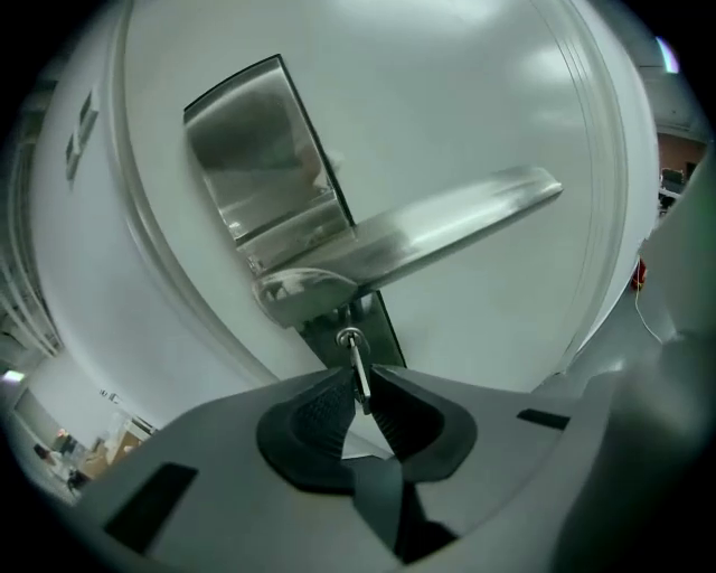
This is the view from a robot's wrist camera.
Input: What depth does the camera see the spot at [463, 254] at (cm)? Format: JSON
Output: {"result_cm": 12.6}
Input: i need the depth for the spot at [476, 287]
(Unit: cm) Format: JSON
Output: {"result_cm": 14.3}
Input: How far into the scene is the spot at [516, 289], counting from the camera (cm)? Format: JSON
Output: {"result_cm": 15.7}
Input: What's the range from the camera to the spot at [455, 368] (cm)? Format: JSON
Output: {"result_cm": 19.6}
